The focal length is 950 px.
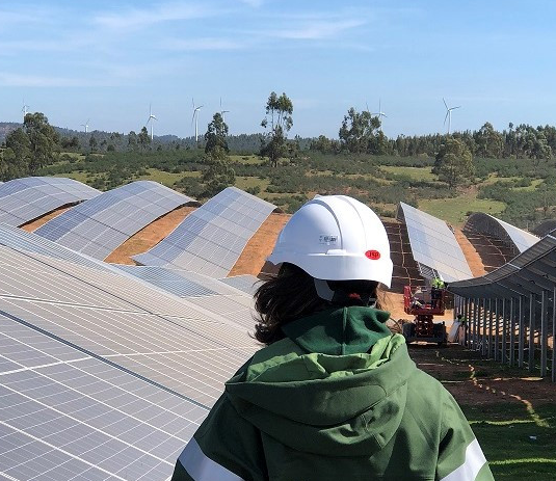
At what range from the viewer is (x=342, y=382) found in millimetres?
2922

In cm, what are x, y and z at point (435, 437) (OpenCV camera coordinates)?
(51, 64, 310)

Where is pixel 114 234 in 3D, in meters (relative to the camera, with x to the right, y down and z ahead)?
(-7.25, -0.28, 42.35)

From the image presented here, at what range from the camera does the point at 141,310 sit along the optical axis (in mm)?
16701

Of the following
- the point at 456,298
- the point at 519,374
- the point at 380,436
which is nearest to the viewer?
the point at 380,436

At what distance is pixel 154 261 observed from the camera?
3739 cm

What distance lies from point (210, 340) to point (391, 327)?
13666mm

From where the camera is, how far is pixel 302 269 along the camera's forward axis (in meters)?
3.40

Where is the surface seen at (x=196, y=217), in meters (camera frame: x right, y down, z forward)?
(-3.95, -1.11, 46.53)

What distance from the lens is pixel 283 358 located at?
303 centimetres

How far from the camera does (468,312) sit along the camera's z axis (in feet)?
153

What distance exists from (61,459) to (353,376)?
564 cm

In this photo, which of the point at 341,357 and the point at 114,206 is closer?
the point at 341,357

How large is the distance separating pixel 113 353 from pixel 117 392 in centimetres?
149

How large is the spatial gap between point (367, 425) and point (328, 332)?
377 mm

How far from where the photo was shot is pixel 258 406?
2970 mm

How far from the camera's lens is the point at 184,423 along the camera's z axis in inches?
417

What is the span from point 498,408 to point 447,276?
22.2m

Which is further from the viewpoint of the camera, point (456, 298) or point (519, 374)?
point (456, 298)

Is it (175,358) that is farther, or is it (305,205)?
(175,358)

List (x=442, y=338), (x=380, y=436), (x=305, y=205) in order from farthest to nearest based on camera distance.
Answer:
(x=442, y=338), (x=305, y=205), (x=380, y=436)

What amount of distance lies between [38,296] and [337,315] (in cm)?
1055

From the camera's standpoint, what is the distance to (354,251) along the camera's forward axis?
3413mm
